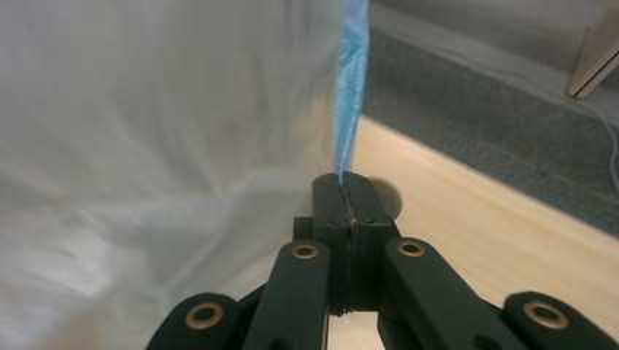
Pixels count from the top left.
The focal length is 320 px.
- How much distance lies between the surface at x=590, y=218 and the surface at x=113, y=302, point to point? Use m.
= 1.267
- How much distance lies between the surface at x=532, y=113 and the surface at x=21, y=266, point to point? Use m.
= 1.476
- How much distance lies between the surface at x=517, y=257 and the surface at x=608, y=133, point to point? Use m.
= 1.293
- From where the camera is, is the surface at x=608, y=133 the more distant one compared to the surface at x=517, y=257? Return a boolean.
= True
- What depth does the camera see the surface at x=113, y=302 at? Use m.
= 0.249
